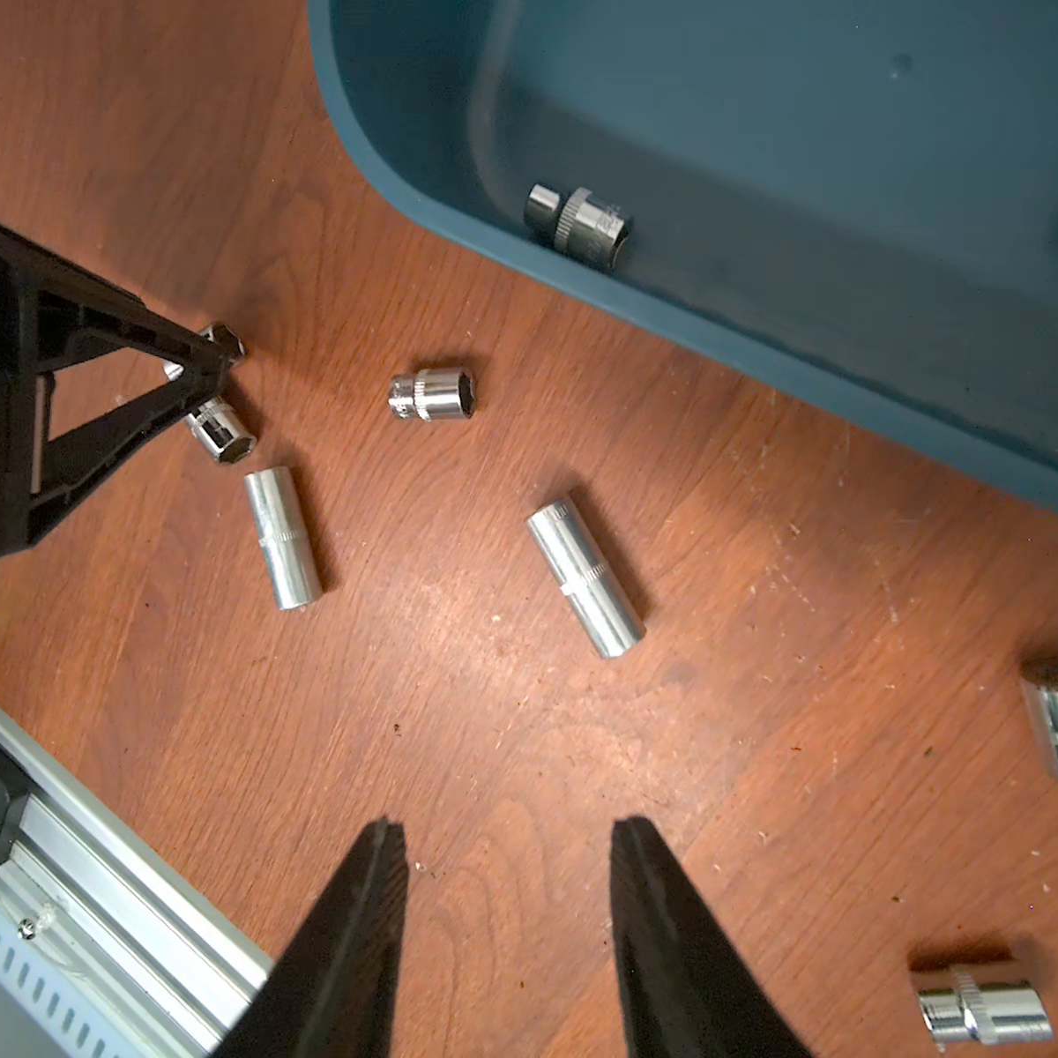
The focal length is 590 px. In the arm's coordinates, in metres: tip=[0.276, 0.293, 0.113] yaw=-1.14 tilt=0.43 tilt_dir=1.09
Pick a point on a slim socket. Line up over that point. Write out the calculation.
Slim socket: at (285, 541)
Spot straight below the gripper: (602, 662)
Error right in the picture ≈ -0.114 m
Error up in the picture ≈ 0.028 m
Picture right, in the arm's axes = (cos(yaw), sin(yaw)) = (cos(-1.14), sin(-1.14)) = (0.418, -0.909)
Picture up, in the arm's axes = (-sin(yaw), cos(yaw)) = (0.909, 0.418)
Move = error right * picture right + error up * picture up = -0.114 * (0.418, -0.909) + 0.028 * (0.909, 0.418) = (-0.022, 0.115) m
Goal = tip + move = (0.276, 0.293) + (-0.022, 0.115) = (0.254, 0.408) m
Distance to move = sqrt((-0.022)^2 + 0.115^2) = 0.117 m
Lined up before the move (within 0.02 m)? 0.117 >= 0.02, so no
